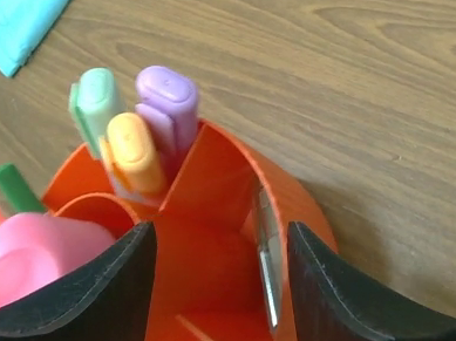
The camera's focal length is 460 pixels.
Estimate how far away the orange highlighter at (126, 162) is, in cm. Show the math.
Actual span ≈ 1.9 cm
Edges: (107, 169), (157, 152)
Apparent span = √((157 - 107)² + (169 - 152)²) = 53 px
Depth = focal length × actual span / apparent span = 460 × 1.9 / 53 = 16.5 cm
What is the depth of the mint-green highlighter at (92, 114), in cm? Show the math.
Actual span ≈ 2.2 cm
Edges: (75, 122), (123, 102)
Apparent span = √((123 - 75)² + (122 - 102)²) = 52 px
Depth = focal length × actual span / apparent span = 460 × 2.2 / 52 = 19.5 cm
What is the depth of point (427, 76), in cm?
25.1
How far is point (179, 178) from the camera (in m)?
0.195
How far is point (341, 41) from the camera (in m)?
0.282
